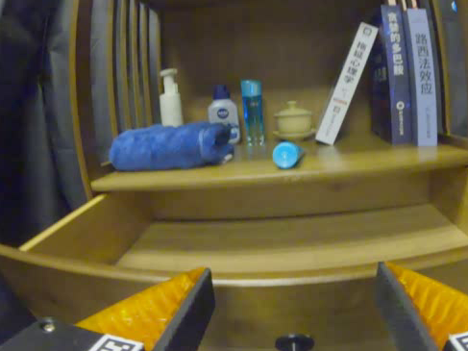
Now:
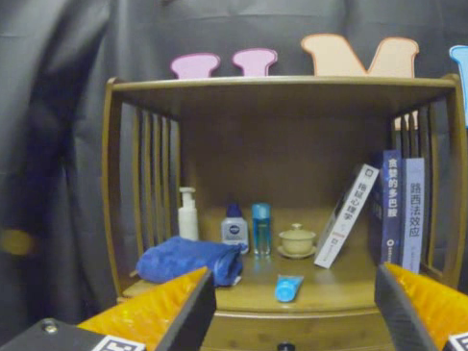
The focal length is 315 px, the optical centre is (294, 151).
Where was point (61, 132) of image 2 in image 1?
[35, 47]
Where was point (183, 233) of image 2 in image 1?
[165, 121]
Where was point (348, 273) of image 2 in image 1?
[354, 147]
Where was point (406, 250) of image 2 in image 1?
[420, 113]
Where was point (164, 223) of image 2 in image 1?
[144, 114]
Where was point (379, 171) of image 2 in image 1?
[378, 29]
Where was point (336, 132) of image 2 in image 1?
[326, 13]
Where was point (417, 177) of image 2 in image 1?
[421, 27]
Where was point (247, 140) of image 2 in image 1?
[231, 26]
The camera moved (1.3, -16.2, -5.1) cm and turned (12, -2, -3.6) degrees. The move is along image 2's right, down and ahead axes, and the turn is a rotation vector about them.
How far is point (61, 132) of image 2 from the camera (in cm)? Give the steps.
In image 1: (35, 47)
Lens distortion: too large to triangulate
Estimated depth: about 70.6 cm
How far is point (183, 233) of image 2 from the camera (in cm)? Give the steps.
In image 1: (165, 121)
Lens distortion: too large to triangulate
Estimated depth: about 65.0 cm
